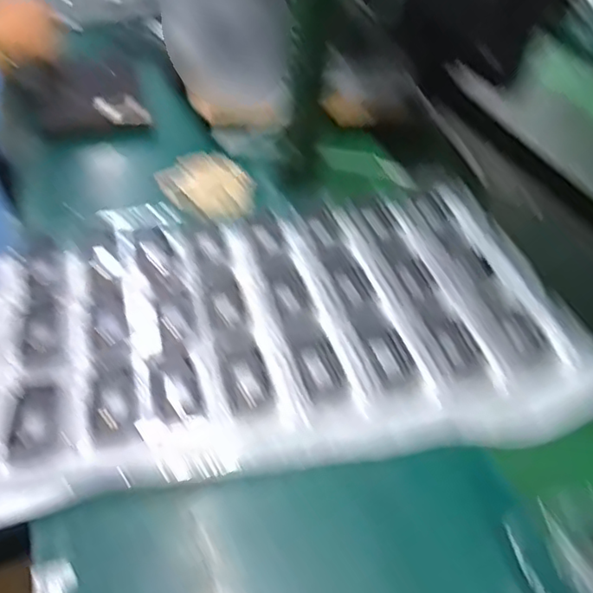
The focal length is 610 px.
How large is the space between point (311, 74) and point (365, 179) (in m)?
0.142

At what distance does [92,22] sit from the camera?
1.154 m

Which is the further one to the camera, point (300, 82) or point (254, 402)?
point (300, 82)

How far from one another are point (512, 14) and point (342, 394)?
2.067 feet

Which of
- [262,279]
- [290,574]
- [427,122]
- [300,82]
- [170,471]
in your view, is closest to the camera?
[290,574]

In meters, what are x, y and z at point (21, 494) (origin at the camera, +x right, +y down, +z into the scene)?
(-0.197, 0.142, 0.412)

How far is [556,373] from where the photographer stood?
1.728 feet

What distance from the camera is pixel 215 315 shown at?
556 millimetres

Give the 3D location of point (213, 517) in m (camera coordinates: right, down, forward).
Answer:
(-0.060, 0.160, 0.426)

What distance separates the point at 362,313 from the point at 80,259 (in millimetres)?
282

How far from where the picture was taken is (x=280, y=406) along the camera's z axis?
491 millimetres

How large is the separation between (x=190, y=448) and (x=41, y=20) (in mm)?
681

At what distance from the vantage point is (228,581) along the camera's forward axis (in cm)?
39.7

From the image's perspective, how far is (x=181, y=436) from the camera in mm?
463

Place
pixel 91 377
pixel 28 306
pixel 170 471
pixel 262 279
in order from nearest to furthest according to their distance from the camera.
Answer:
pixel 170 471, pixel 91 377, pixel 28 306, pixel 262 279

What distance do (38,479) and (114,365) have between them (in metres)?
0.114

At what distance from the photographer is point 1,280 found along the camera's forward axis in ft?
1.848

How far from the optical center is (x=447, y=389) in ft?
1.680

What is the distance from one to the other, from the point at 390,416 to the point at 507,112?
2.122 ft

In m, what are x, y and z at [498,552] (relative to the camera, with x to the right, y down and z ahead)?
(0.132, 0.169, 0.401)

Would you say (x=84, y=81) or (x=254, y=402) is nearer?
(x=254, y=402)

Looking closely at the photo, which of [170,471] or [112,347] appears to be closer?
[170,471]

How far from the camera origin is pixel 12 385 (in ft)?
1.538
